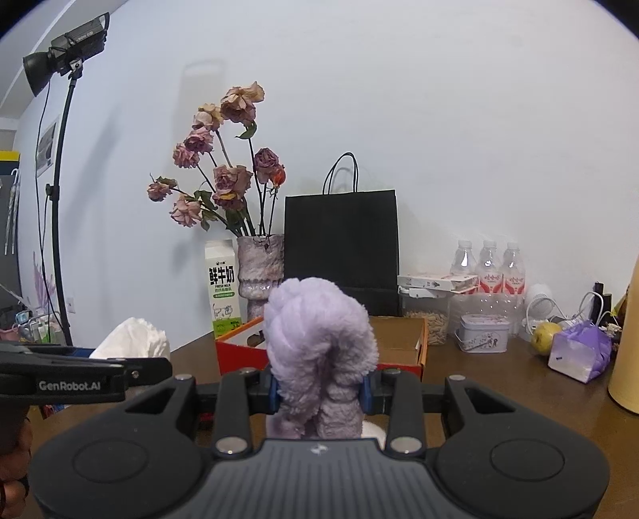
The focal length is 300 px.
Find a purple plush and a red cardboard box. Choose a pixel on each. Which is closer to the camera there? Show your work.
Purple plush: pixel (318, 332), depth ≈ 9.5 cm
Red cardboard box: pixel (402, 337), depth ≈ 58.4 cm
Comparison: 9.5 < 58.4
Answer: purple plush
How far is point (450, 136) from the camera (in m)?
0.604
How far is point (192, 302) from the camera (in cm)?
90.7
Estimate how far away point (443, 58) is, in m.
0.559
